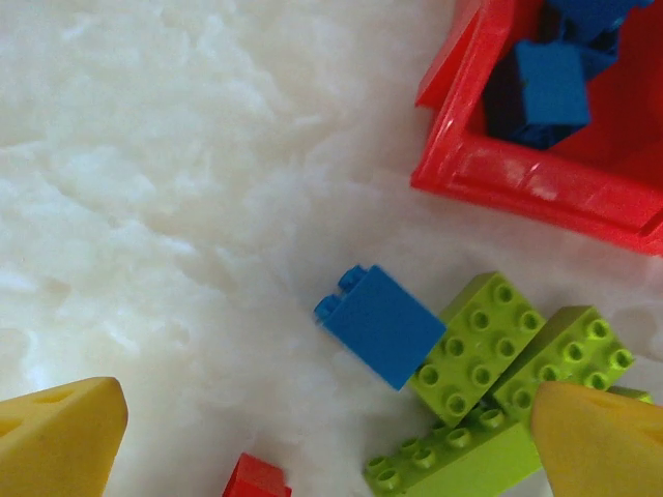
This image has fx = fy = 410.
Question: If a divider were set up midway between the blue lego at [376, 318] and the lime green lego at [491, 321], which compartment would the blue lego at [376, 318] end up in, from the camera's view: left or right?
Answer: left

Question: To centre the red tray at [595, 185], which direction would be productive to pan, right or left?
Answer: right

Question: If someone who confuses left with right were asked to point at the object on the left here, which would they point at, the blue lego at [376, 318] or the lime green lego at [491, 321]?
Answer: the lime green lego

